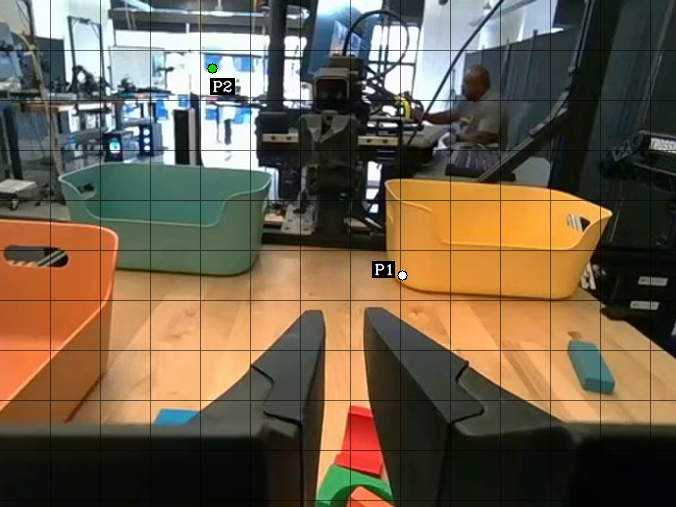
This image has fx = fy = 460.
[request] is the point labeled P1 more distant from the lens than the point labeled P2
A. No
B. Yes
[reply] A
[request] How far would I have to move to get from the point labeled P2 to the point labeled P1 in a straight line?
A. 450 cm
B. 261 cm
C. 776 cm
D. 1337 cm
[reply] A
